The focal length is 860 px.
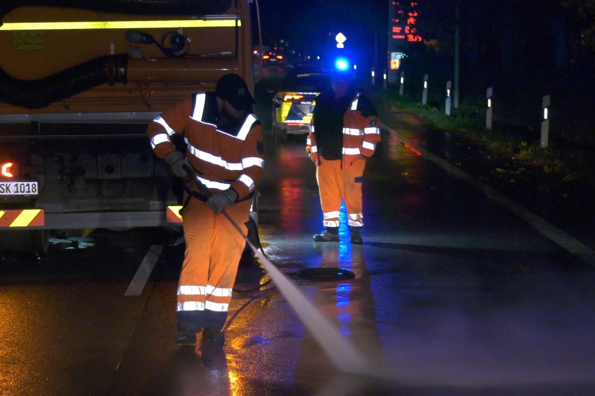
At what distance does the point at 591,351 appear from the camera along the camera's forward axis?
568cm

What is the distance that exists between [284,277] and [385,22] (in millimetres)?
40306

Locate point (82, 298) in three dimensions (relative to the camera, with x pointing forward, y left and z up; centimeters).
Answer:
(709, 178, -83)

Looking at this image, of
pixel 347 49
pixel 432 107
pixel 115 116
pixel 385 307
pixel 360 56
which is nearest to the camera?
pixel 385 307

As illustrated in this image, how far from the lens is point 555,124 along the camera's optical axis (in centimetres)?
1906

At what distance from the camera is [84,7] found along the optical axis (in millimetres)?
7953

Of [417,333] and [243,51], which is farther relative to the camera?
[243,51]

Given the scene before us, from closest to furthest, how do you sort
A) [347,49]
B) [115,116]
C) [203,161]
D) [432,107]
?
[203,161] < [115,116] < [432,107] < [347,49]

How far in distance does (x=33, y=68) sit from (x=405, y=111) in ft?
72.4

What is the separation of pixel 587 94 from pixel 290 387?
15.2 m

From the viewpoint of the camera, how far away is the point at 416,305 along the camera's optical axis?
6.86m

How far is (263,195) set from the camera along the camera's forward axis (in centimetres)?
1247

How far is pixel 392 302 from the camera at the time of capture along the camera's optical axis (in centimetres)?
693

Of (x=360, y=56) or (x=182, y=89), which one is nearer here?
(x=182, y=89)

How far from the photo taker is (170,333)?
19.9 ft

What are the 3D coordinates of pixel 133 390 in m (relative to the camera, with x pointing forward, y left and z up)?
(5.02, 0.96, -1.13)

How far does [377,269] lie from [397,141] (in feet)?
41.4

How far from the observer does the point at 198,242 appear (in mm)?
5660

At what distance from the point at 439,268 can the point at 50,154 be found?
3.74 meters

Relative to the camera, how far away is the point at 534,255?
28.7 ft

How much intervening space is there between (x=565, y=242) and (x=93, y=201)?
5023mm

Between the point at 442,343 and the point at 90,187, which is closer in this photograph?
the point at 442,343

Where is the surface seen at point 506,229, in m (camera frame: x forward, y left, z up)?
(10.08, -2.46, -0.37)
